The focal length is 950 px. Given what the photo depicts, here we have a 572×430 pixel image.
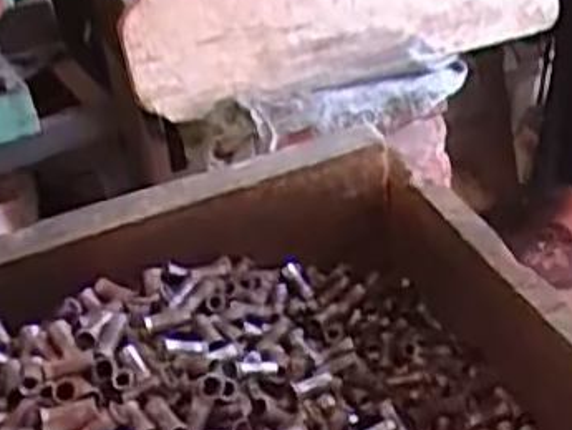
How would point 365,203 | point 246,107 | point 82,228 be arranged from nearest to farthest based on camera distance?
point 82,228 → point 365,203 → point 246,107

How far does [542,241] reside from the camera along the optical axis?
4.152 ft

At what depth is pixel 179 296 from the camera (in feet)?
1.76

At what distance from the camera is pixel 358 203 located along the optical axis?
59.1cm

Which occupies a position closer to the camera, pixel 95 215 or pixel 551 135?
pixel 95 215

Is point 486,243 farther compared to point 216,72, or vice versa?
point 216,72

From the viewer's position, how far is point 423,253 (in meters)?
0.59

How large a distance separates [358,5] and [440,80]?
0.12m

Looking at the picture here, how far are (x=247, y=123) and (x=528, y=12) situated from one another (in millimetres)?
366

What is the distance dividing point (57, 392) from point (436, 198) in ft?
0.79

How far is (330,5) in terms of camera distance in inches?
39.79

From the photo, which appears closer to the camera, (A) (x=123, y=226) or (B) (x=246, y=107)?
(A) (x=123, y=226)

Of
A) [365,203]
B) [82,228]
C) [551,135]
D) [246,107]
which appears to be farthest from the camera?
[551,135]

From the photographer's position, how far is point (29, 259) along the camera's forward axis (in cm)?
52.7

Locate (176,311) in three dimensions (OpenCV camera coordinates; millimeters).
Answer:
(-59, 51, 518)

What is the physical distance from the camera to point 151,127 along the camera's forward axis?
102.8 centimetres

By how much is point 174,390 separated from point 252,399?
4.1cm

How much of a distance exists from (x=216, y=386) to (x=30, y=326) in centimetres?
12.0

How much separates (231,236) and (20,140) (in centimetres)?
47.4

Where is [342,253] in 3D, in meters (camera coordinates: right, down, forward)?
(0.036, 0.024, 0.599)

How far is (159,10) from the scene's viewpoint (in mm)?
941

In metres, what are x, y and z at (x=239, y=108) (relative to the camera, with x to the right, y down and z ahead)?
(-0.048, -0.110, 0.982)

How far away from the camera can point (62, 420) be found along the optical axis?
1.483 feet
